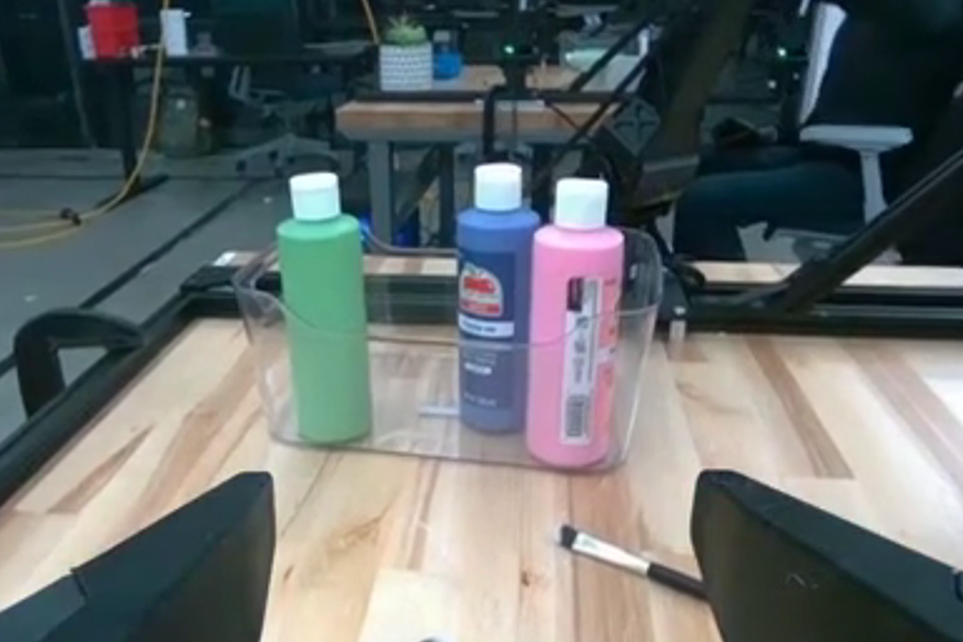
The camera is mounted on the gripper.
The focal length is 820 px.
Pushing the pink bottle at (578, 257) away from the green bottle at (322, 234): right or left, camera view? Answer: Right.
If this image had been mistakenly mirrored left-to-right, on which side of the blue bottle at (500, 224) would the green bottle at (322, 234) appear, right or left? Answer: Right.
